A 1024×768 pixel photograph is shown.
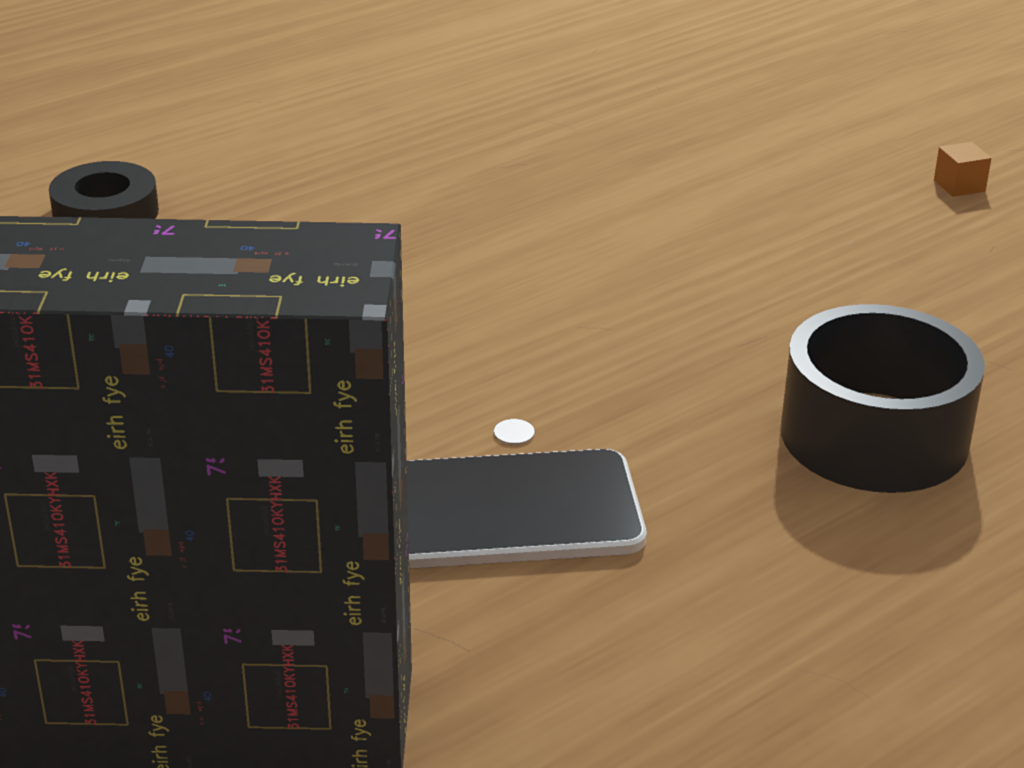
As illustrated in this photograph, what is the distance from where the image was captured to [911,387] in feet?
2.984

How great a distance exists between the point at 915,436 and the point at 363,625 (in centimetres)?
30.9

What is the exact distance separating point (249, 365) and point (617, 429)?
33.5 centimetres

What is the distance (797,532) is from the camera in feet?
2.708

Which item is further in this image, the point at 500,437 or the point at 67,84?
the point at 67,84

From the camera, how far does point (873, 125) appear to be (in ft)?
3.872

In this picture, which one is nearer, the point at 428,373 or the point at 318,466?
the point at 318,466

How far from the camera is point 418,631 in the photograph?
0.766m

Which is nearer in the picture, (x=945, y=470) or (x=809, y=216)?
(x=945, y=470)

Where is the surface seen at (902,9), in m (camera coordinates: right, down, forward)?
(0.290, -0.279, 1.345)

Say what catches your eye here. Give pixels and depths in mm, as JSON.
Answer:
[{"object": "cube", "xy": [962, 169], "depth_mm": 1090}]

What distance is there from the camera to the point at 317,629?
0.650 metres

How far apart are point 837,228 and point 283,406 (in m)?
0.548

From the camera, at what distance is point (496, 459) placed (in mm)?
855

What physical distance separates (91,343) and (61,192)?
1.615ft

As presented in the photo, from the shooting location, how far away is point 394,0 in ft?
4.420

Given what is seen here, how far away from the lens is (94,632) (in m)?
0.653

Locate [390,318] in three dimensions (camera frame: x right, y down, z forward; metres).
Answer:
(-0.040, -0.021, 0.590)
